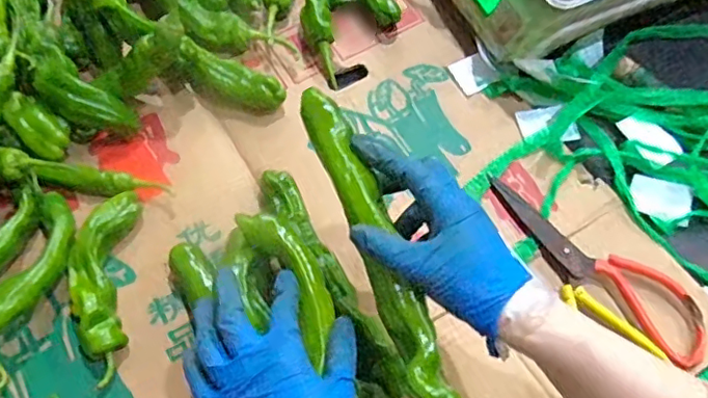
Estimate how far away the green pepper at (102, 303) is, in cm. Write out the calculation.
Edge pixels: (118, 193), (99, 389)
Physical size ≈ 17.1 cm
Apparent size = √((118 - 99)² + (389 - 193)²) = 197 px
Focal length ≈ 590 px
Depth = focal length × physical size / apparent size = 590 × 17.1 / 197 = 51.2 cm
